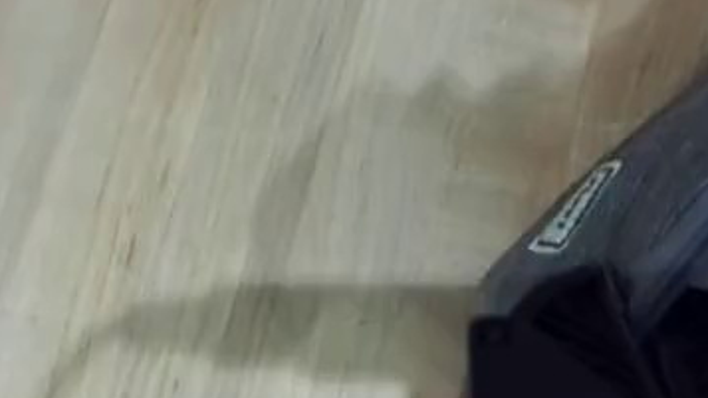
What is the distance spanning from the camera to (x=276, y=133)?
0.919 ft

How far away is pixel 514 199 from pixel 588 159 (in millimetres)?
33

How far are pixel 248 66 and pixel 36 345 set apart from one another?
126 mm

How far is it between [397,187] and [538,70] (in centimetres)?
7.3

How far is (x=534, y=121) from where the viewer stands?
0.906 ft

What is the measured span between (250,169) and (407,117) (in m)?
0.062

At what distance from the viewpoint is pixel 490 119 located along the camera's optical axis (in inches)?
10.91

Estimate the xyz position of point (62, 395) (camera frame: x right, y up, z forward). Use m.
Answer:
(-0.100, -0.069, 0.263)

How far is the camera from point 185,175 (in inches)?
10.96

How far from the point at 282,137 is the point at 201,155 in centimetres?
3.0

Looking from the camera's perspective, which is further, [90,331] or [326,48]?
[326,48]

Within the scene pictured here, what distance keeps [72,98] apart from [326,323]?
0.126 m

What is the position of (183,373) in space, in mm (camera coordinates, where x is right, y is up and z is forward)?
(-59, -62, 262)

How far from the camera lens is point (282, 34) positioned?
0.289m

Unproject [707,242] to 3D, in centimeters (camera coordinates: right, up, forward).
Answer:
(8.5, -1.0, 16.4)

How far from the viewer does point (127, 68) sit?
11.39 inches

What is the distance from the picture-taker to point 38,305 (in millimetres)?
270

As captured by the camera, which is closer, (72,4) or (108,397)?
(108,397)

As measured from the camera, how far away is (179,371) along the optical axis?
262 mm

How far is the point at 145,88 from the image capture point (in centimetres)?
28.7
